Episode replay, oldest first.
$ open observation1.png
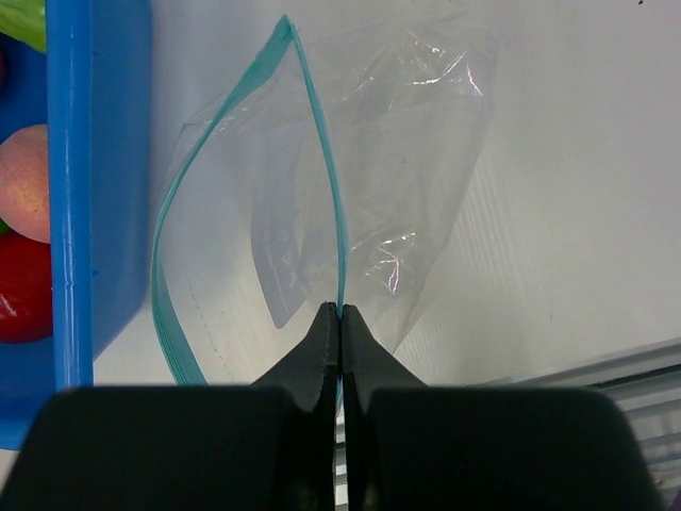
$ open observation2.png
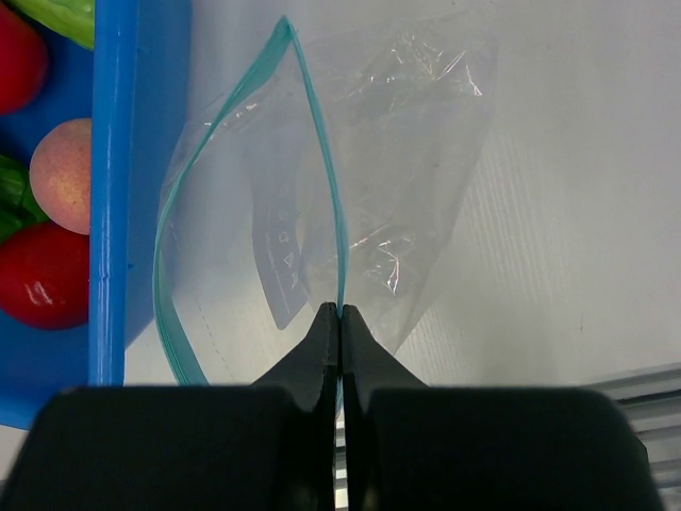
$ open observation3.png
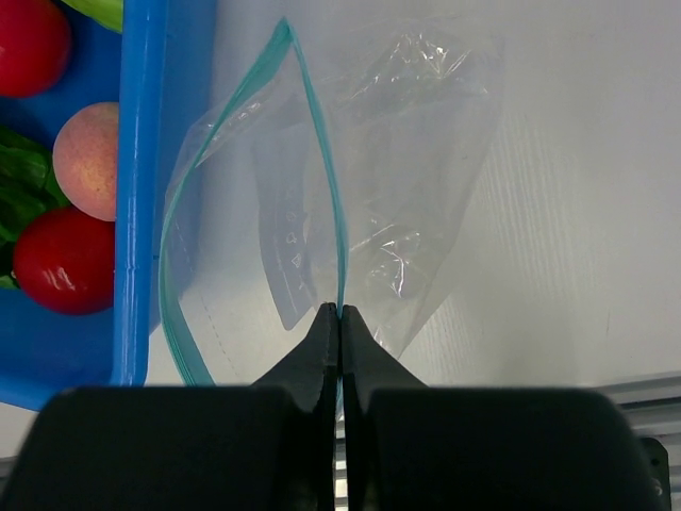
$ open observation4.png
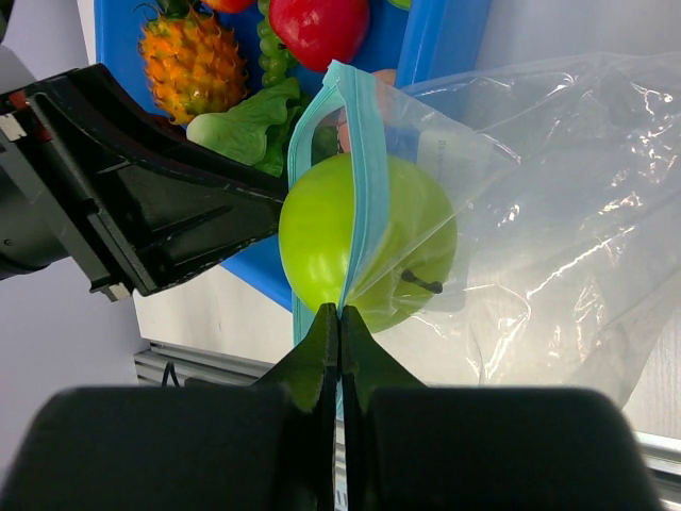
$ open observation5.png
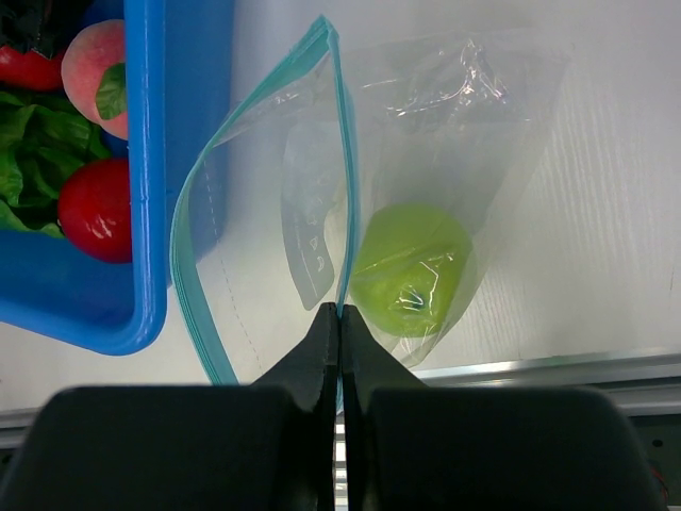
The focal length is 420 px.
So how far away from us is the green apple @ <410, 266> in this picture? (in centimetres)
~23.7 cm
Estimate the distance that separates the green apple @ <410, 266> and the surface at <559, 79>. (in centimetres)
~14.8 cm
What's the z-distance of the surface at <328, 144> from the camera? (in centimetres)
~29.5 cm
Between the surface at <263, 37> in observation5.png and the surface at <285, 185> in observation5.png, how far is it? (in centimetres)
~10.3 cm
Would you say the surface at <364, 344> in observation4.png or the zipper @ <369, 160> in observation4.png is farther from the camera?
The zipper @ <369, 160> in observation4.png
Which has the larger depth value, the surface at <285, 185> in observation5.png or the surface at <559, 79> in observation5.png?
The surface at <285, 185> in observation5.png
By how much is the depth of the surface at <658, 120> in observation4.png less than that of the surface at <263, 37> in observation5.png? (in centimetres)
4.2 cm
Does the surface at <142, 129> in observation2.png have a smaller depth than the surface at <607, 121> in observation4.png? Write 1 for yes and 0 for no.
1
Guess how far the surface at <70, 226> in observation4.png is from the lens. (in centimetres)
~18.2 cm
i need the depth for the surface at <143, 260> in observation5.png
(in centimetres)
~21.8 cm
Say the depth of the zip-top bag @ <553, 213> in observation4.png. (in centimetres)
~28.5 cm
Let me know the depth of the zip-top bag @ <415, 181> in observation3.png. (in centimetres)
~30.1 cm
